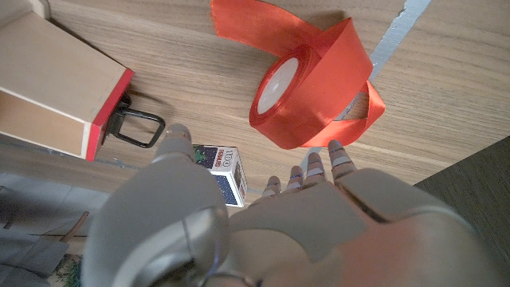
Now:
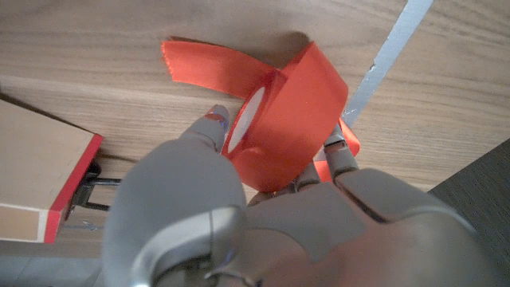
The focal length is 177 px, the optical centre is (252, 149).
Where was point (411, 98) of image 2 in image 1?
[440, 55]
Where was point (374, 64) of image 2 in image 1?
[403, 10]
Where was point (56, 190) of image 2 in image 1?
[97, 108]
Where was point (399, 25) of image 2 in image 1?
out of view
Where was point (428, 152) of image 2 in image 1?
[449, 123]
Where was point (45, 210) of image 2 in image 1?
[89, 122]
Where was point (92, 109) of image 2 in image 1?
[126, 41]
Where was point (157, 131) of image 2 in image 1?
[181, 71]
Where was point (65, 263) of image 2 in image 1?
[98, 196]
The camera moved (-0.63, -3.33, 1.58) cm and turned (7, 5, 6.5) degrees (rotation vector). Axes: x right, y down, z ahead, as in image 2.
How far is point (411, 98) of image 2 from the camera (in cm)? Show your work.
Match in image 1: (440, 55)
Lens distortion: small, but non-square pixels can throw off triangulation
Depth ~ 18.5 cm
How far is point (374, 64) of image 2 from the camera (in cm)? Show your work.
Match in image 1: (403, 10)
Lens distortion: small, but non-square pixels can throw off triangulation
Depth ~ 16.1 cm
